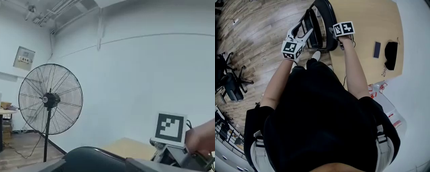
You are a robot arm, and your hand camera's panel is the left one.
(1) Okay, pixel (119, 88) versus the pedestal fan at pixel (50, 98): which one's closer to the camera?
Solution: The pedestal fan at pixel (50, 98).
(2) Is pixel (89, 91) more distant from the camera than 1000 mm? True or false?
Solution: True.
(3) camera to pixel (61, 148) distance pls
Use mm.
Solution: 1690 mm.
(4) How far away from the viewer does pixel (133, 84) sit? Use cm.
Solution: 135.1 cm.
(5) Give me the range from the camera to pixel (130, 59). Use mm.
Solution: 1480 mm.
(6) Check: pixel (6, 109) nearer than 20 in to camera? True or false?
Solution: False.
